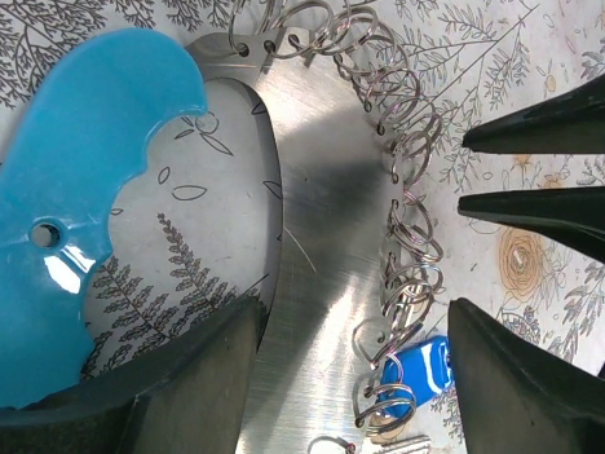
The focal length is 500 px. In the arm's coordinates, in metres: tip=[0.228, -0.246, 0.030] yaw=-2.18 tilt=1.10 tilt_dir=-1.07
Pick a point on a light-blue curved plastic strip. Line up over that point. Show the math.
Light-blue curved plastic strip: at (18, 343)
Spot straight below the gripper: (309, 302)
Error right in the picture ≈ -0.080 m
Error up in the picture ≈ -0.006 m
Picture right, in the arm's axes = (cos(yaw), sin(yaw)) = (cos(-2.18), sin(-2.18)) = (-0.572, -0.820)
Picture up, in the arm's axes = (-sin(yaw), cos(yaw)) = (0.820, -0.572)
Move = error right · picture right + error up · picture up = -0.080 · (-0.572, -0.820) + (-0.006) · (0.820, -0.572) = (0.041, 0.069) m
Goal = tip + move = (0.228, -0.246) + (0.041, 0.069) = (0.269, -0.177) m
Distance to move = √(0.041² + 0.069²) = 0.080 m
Already lined up (within 0.02 m)? 0.080 ≥ 0.02, so no
